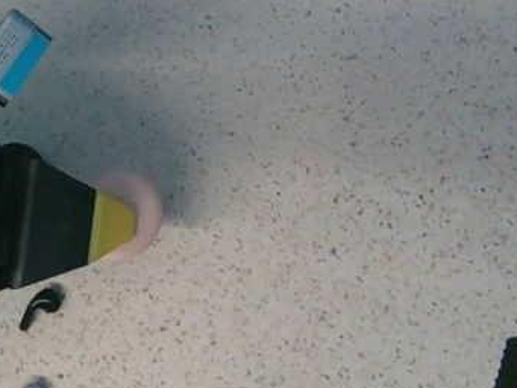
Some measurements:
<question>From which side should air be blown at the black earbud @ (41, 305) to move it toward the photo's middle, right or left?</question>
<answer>left</answer>
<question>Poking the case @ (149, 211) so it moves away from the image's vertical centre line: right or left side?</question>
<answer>right</answer>
